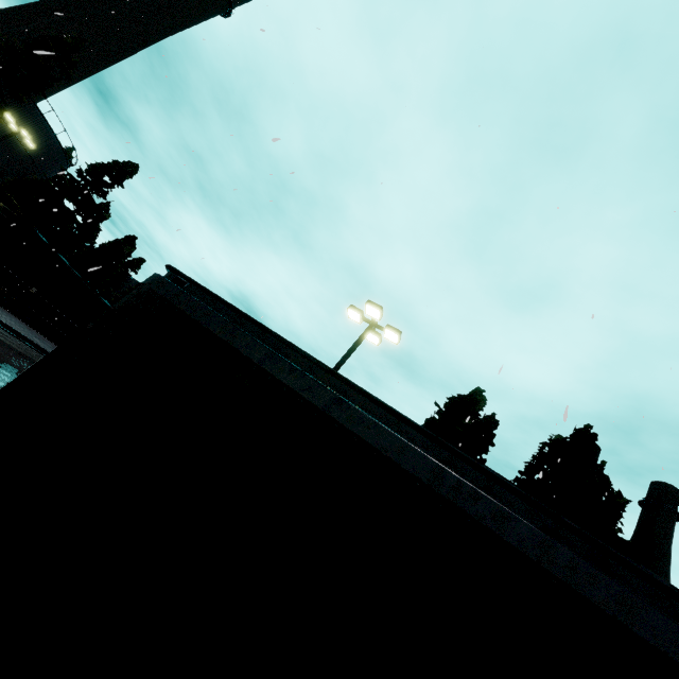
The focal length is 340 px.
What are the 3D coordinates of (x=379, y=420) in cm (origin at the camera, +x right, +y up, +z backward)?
(19, -39, -162)

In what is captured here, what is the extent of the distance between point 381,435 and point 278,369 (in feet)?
2.03

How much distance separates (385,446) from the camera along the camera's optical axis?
59.2 inches

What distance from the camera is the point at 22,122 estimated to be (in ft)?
102

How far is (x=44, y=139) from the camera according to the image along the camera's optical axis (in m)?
33.2

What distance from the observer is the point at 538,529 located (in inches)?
51.0

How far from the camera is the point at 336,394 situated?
5.46 feet

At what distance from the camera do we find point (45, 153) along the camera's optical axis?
34.2 metres

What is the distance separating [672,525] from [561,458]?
32.0m

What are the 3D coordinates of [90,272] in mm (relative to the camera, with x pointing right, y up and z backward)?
(-37580, 10176, -51281)

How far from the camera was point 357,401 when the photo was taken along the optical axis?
168cm

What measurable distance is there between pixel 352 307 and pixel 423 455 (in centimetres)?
1245

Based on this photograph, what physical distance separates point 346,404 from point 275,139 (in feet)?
7.65

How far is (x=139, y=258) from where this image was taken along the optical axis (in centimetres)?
6731

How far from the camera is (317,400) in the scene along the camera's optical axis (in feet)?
5.41

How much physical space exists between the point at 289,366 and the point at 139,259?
256ft

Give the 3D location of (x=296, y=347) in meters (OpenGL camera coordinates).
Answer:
(-0.23, -0.04, -1.82)

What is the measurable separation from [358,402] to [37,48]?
142 feet
